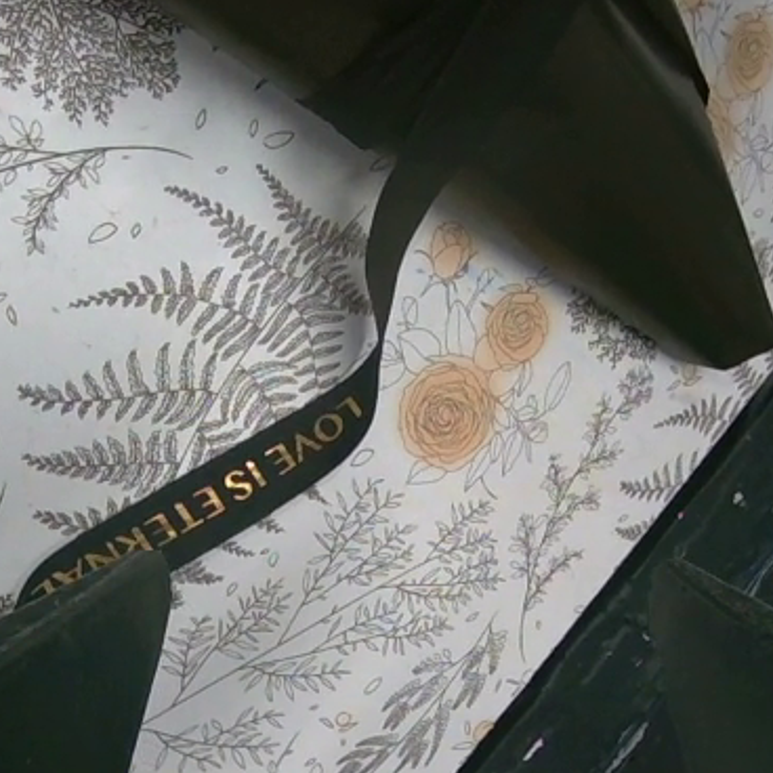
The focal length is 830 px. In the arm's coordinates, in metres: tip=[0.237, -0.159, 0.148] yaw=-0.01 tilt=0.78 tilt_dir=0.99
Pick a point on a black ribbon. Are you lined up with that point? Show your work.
Black ribbon: pixel (217, 498)
Where the gripper would land, going straight down: (218, 443)
Error right in the picture: about -0.002 m
Error up in the picture: about -0.016 m
Picture right, in the arm's axes = (cos(yaw), sin(yaw)) = (cos(-0.01), sin(-0.01)) = (1.000, -0.010)
Picture up, in the arm's axes = (-sin(yaw), cos(yaw)) = (0.010, 1.000)
Move = error right * picture right + error up * picture up = -0.002 * (1.000, -0.010) + (-0.016) * (0.010, 1.000) = (-0.002, -0.016) m
New position = tip + move = (0.237, -0.159) + (-0.002, -0.016) = (0.235, -0.175) m
Length of the move = sqrt((-0.002)^2 + (-0.016)^2) = 0.016 m
Lined up (within 0.02 m)? 0.016 < 0.02, so yes
